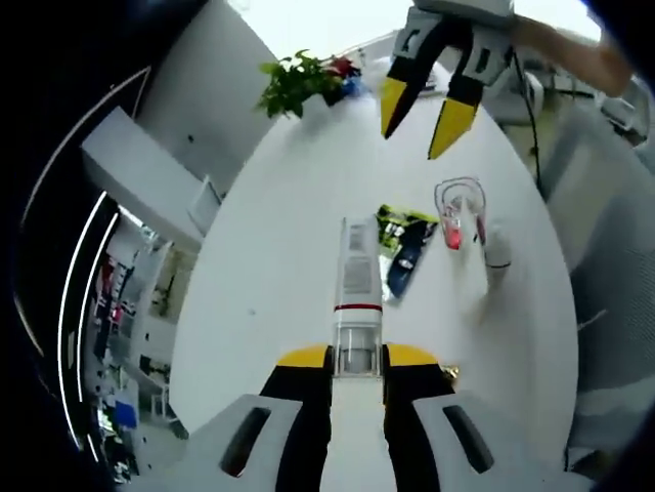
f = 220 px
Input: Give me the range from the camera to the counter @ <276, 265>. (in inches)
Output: 19.0 inches
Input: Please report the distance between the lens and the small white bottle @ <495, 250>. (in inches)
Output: 10.2 inches
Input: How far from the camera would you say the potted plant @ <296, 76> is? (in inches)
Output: 25.5 inches
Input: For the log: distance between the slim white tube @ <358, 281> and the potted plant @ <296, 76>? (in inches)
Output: 36.1 inches
